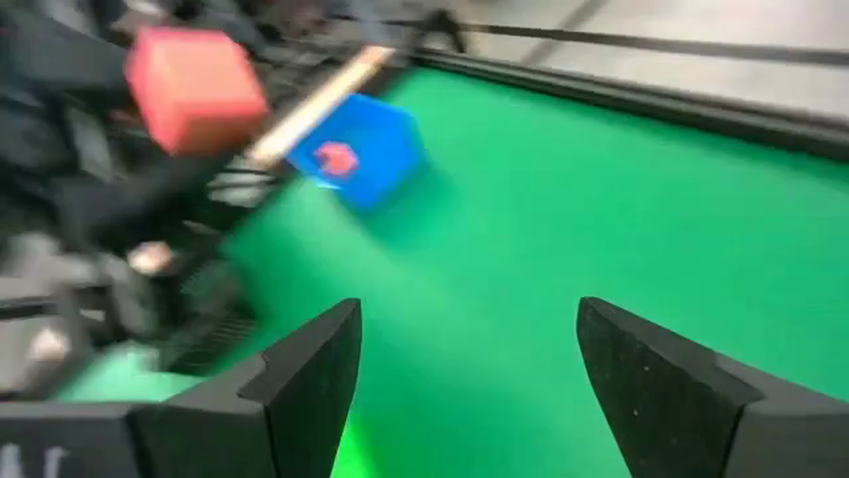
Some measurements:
Question: gripper-frame offset to the red block near (195, 88)? Reply in plain English.
Answer: 95 mm to the left, 53 mm up and 68 mm forward to reach the red block near (195, 88).

